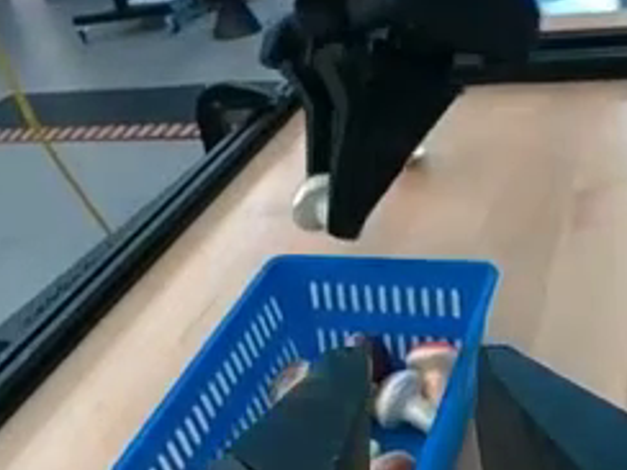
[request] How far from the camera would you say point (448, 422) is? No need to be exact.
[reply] 30 centimetres from the camera.
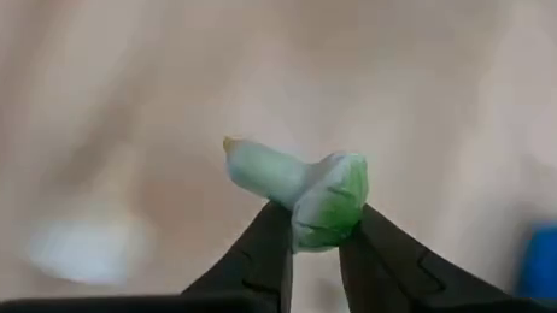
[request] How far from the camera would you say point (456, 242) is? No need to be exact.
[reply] 24 centimetres from the camera.
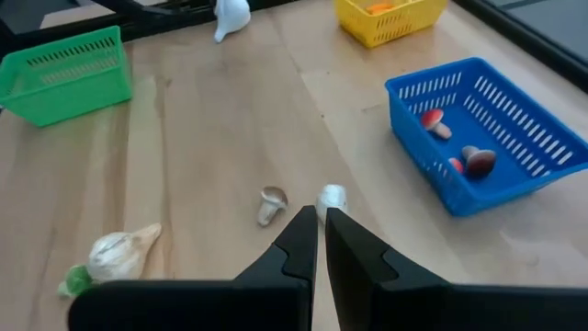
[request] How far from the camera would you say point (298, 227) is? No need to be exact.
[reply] 8 centimetres from the camera.
